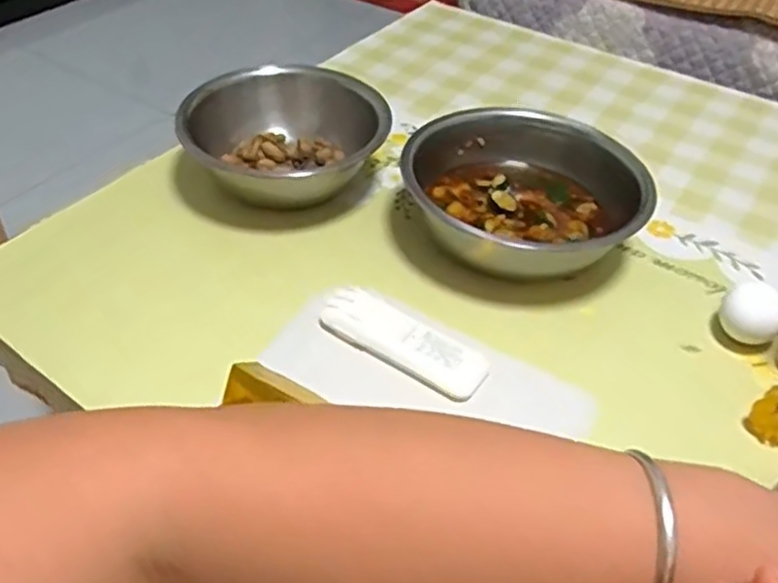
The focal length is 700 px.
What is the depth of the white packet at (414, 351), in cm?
51.5
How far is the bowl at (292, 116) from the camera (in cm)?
65.5
